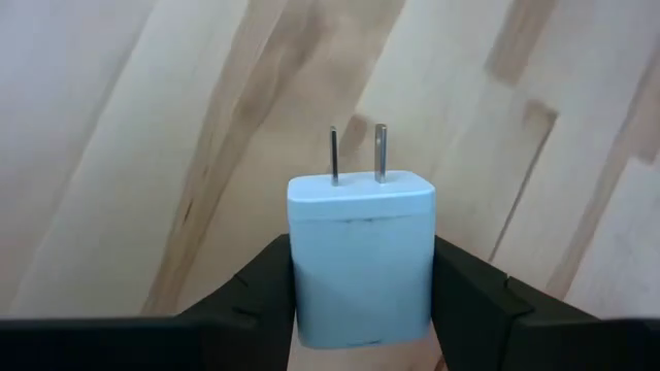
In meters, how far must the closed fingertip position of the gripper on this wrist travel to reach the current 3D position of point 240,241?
0.054

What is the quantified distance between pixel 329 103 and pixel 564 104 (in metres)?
0.110

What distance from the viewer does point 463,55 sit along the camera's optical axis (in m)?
0.145

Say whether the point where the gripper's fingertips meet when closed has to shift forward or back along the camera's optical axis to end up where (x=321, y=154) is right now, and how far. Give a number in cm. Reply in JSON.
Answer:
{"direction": "forward", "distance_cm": 2.9}

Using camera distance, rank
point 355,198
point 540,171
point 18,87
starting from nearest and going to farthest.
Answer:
point 355,198, point 18,87, point 540,171

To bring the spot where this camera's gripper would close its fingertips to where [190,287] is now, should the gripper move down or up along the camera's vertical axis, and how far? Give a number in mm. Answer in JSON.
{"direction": "down", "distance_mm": 21}

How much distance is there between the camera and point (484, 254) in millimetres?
151

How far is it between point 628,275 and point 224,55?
21.4 centimetres

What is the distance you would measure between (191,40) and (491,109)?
0.129m

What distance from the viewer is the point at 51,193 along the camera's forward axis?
4.91 inches

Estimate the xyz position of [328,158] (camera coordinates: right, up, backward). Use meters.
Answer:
(-0.002, 0.013, -0.139)

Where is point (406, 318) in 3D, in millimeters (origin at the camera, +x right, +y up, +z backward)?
(20, -35, -89)

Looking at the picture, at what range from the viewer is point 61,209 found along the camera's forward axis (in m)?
0.126

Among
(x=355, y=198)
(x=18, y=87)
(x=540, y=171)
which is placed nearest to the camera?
(x=355, y=198)

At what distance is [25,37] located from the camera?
121 mm

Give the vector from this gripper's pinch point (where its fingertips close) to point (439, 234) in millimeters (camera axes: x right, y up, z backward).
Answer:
(37, -1, -38)

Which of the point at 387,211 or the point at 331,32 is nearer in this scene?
the point at 387,211

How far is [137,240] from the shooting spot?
5.12 inches

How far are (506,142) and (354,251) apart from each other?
0.106 metres

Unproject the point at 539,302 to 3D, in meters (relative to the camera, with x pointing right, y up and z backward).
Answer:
(0.039, -0.021, -0.062)

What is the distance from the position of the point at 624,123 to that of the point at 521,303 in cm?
15.1

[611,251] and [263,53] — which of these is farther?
[611,251]

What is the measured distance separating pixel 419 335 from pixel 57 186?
0.455 feet

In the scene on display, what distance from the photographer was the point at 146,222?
0.427 ft

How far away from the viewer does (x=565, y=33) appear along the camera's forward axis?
0.497 feet

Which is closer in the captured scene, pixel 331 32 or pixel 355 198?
pixel 355 198

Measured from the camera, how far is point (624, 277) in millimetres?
163
